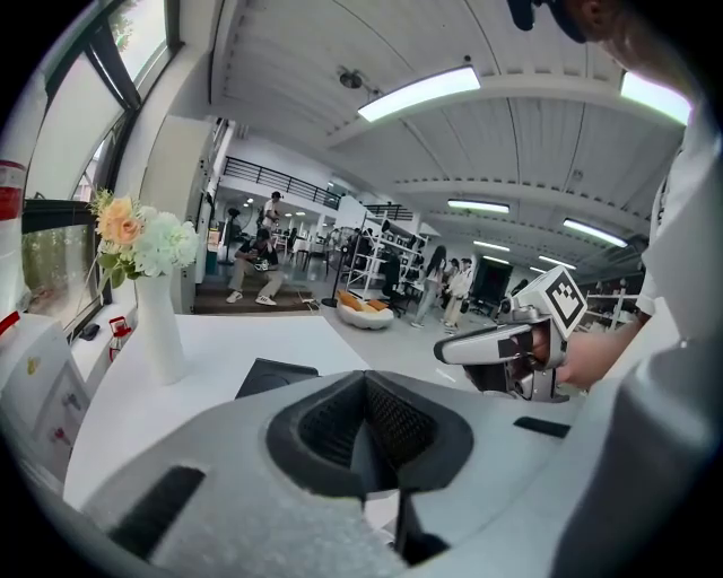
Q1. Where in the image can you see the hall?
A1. (254, 271)

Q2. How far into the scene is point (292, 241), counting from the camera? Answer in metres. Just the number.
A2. 4.25

